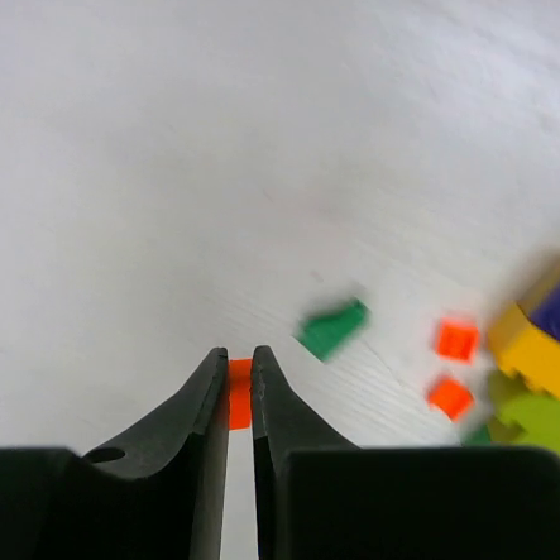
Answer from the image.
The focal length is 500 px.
Q: If the yellow brick seen at 555,367 were nudged slightly leftward in the image, would it get farther sideways from the green brick seen at 333,329?
A: no
Q: Moving a pointer rightward across the image, is the orange brick seen at 239,396 reached after the yellow brick seen at 555,367?
A: no
Q: If this photo were mirrored by mistake, on which side of the green brick seen at 333,329 would the orange brick seen at 239,396 appear, left or right?
A: right
Q: If the two objects were slid sideways until they lined up along the camera's line of sight, which would block the other from view, the orange brick seen at 239,396 or the green brick seen at 333,329?
A: the orange brick
